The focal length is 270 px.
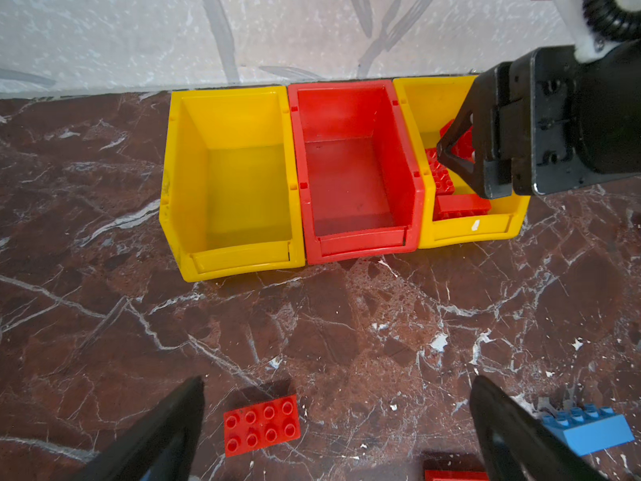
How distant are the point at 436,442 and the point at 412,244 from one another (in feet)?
0.587

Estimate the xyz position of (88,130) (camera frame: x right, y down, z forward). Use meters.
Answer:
(-0.301, -0.135, 0.371)

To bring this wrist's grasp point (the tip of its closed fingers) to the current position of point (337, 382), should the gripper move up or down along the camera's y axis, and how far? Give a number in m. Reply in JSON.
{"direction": "down", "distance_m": 0.082}

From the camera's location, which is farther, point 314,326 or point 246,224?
point 246,224

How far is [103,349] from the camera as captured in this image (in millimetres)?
279

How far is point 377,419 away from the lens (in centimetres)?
25.7

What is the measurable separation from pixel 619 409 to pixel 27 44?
0.792 m

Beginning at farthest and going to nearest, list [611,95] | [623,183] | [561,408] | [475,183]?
[623,183]
[561,408]
[475,183]
[611,95]

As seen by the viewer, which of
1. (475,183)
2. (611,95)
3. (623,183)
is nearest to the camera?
(611,95)

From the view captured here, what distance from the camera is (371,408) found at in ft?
0.855

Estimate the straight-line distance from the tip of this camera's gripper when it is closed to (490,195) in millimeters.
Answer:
144

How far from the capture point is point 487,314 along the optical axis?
292 millimetres

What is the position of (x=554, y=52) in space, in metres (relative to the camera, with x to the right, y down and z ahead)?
(0.114, -0.086, 0.124)

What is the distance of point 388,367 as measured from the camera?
10.75 inches

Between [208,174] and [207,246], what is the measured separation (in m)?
0.088

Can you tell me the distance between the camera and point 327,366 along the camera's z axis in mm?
274

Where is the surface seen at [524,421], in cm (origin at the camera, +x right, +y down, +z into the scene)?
(5.3, 4.4, 6.7)

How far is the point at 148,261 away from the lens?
31.0cm

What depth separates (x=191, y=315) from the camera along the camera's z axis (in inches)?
11.42

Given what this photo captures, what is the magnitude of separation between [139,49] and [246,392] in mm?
432

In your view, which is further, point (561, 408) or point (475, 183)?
point (561, 408)

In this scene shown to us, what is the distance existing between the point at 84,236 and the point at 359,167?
0.330 m

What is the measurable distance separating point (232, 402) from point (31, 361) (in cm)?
19.5

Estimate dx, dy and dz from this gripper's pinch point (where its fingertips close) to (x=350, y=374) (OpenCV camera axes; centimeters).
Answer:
(2.6, 7.6, 17.7)

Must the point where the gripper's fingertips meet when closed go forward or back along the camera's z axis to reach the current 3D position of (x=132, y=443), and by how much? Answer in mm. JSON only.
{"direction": "back", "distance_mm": 26}

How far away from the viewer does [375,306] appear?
29.5 centimetres

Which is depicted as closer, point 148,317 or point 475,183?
point 475,183
